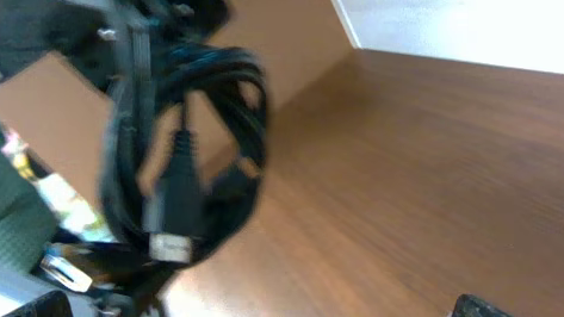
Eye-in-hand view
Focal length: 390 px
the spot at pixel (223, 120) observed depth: 19.6 centimetres.
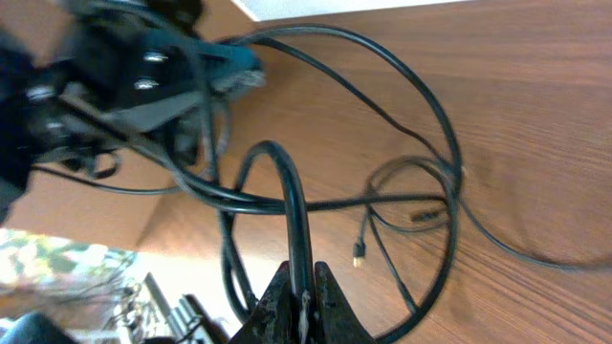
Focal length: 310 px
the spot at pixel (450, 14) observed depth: 53.7 centimetres.
